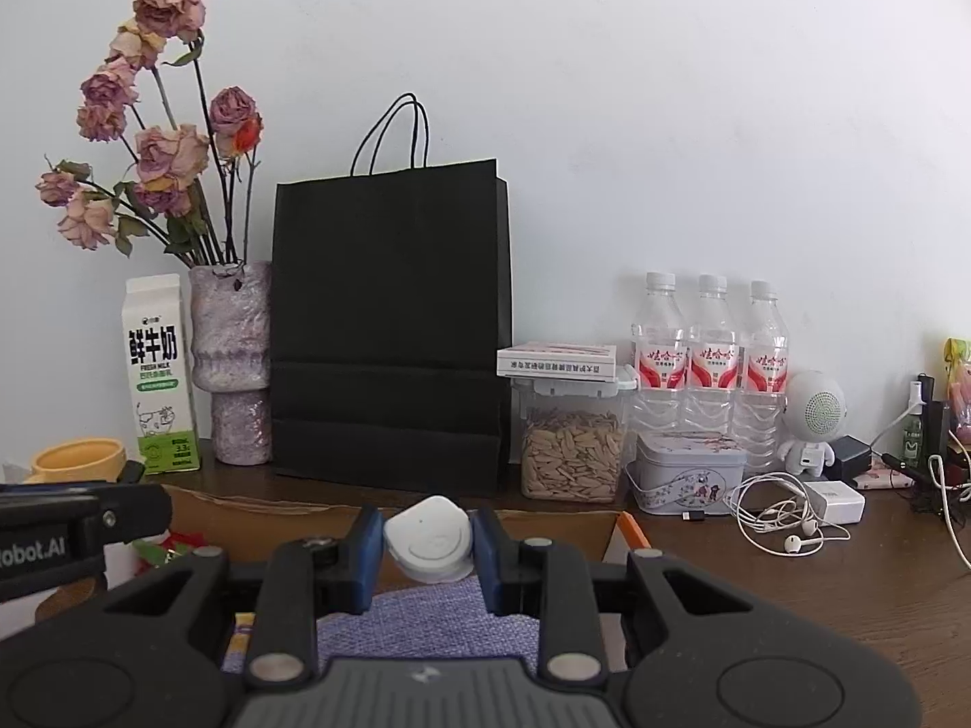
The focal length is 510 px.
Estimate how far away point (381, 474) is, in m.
0.525
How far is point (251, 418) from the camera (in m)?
0.578
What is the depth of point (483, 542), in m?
0.113
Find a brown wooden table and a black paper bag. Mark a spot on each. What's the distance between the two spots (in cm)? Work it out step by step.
Brown wooden table: pixel (835, 596), depth ≈ 26.2 cm
Black paper bag: pixel (389, 331), depth ≈ 49.9 cm
Difference in the image plane ≈ 40.1 cm
Depth difference = 49.9 - 26.2 = 23.7 cm
Distance = √(difference in the image plane² + depth difference²) = √(40.1² + 23.7²) = 46.6 cm
